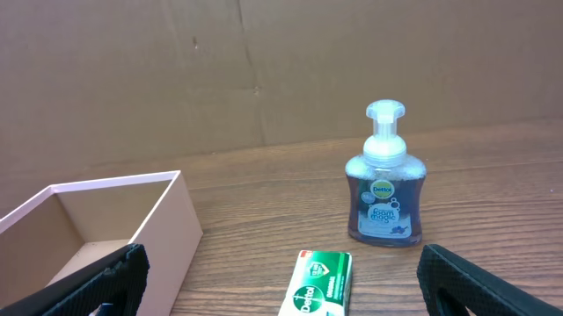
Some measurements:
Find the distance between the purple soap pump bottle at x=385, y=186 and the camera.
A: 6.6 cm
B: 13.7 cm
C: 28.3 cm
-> C
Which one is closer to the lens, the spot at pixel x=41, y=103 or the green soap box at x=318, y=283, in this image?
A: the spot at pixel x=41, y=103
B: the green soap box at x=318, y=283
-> B
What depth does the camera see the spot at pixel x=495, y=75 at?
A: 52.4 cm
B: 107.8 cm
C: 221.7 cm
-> A
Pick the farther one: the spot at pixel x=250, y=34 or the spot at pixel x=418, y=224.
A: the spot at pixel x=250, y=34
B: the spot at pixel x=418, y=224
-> A
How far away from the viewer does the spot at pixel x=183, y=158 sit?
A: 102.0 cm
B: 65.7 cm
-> B
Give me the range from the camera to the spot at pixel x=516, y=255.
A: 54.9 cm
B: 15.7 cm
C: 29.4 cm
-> C
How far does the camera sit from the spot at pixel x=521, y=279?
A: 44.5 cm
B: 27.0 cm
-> B
